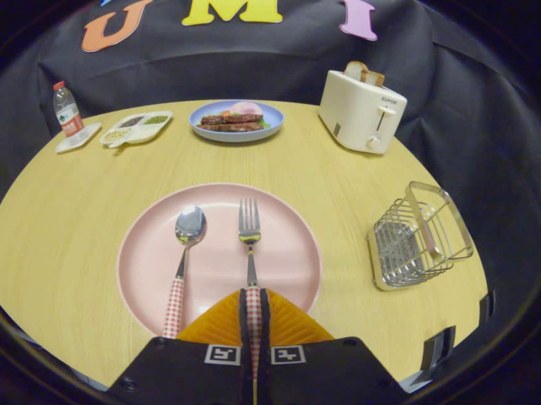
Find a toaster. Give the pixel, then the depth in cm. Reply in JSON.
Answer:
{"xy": [361, 110], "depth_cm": 31.0}

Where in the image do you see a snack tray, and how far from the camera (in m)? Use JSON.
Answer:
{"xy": [136, 127], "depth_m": 0.353}

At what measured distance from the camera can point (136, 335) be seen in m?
0.111

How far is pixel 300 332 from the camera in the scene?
0.262ft

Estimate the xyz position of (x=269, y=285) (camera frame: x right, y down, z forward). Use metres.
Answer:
(0.000, 0.089, 0.175)

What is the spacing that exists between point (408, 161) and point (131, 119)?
72.0cm

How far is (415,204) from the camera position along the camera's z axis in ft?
0.477

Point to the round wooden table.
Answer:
(60, 226)

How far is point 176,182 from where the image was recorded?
0.273m

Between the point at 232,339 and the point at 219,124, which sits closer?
the point at 232,339

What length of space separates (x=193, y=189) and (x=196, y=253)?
88mm

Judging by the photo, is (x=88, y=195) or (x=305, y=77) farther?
(x=305, y=77)

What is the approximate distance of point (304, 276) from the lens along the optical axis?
18.3cm

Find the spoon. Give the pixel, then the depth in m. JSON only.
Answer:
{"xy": [190, 223], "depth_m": 0.208}

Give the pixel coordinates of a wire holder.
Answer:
(419,239)

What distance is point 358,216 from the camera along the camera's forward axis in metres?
0.263

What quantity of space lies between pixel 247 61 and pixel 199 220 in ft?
2.097

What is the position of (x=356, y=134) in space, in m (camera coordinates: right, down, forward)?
(0.172, -0.153, 0.355)

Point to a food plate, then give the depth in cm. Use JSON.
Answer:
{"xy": [236, 121], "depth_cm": 35.7}

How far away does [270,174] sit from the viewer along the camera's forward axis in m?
0.309

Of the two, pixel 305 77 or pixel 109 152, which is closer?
pixel 109 152

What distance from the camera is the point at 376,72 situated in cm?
55.8

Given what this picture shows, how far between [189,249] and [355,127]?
36.6cm
